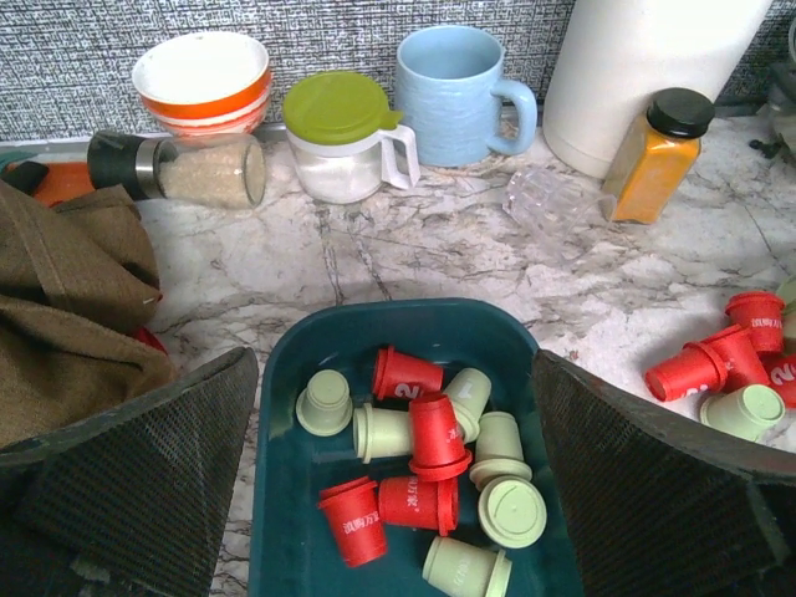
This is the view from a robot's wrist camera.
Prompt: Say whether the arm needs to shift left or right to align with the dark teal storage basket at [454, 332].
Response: right

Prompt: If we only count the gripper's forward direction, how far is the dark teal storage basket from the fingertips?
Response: around 0.109 metres

